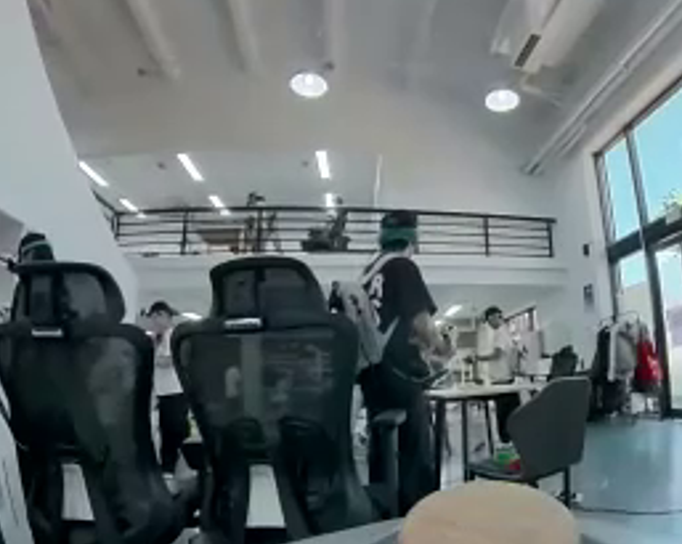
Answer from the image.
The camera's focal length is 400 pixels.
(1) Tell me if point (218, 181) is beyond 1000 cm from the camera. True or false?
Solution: false
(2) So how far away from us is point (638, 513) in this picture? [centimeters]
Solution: 146.3 cm, roughly.
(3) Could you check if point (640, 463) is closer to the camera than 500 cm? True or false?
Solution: true
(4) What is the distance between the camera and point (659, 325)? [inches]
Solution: Looks like 156.2 in.
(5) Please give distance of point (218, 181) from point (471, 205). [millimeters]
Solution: Looks like 4038 mm.
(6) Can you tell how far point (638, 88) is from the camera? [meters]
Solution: 4.034 m, roughly.
